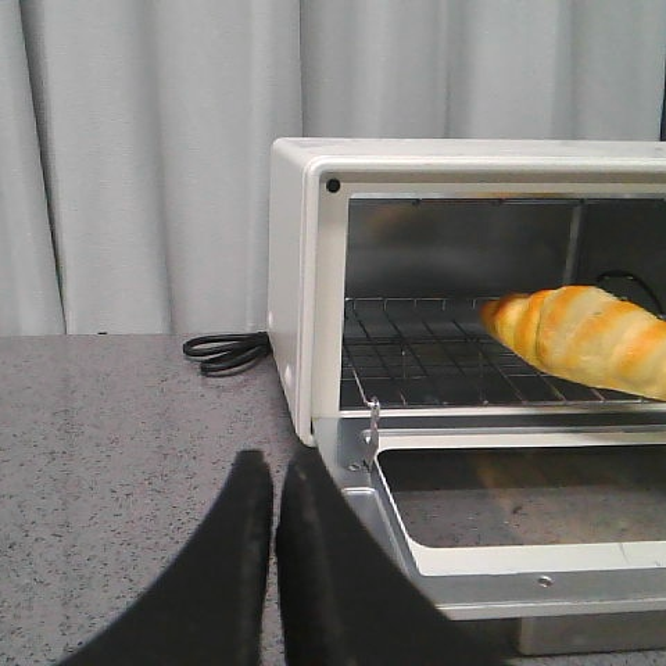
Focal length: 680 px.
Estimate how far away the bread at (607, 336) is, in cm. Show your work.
Physical size ≈ 5.5 cm
Edge pixels: (593, 386), (618, 298)
Apparent size = √((618 - 593)² + (386 - 298)²) = 91 px
Distance from the camera = focal length × physical size / apparent size = 680 × 5.5 / 91 = 41.1 cm
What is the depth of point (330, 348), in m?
0.417
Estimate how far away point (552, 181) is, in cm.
39.7
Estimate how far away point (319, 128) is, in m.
0.694
